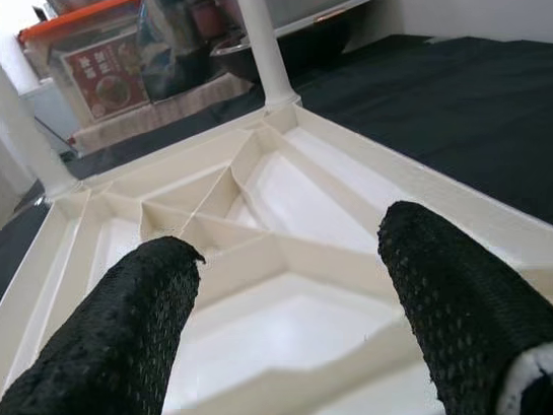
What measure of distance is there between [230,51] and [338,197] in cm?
63.8

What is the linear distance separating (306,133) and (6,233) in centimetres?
43.9

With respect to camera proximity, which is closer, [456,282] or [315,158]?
[456,282]

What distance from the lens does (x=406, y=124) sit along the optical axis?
48.2 cm

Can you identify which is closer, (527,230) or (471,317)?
(471,317)

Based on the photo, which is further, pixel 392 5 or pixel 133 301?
pixel 392 5

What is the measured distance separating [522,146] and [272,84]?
32.4 centimetres

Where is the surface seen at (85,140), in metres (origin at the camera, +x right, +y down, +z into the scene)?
(-0.522, -0.183, 1.123)

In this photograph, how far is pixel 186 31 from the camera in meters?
1.15

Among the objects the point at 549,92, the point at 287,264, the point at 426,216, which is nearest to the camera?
the point at 426,216

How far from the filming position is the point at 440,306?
0.255 feet

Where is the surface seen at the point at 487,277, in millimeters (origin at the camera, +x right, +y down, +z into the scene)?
(36, 12, 71)

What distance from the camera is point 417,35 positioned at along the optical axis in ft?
2.76

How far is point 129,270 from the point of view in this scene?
79 mm

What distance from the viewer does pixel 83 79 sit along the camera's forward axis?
43.38 inches

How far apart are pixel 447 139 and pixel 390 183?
0.12m

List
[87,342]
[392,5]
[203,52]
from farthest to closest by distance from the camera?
[203,52], [392,5], [87,342]

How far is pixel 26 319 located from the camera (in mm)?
332

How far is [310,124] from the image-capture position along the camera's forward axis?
1.701 feet

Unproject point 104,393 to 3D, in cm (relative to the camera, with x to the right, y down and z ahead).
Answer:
(-2.5, 2.7, 5.9)

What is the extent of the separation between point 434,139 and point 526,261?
233 mm

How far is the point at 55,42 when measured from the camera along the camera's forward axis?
1060mm
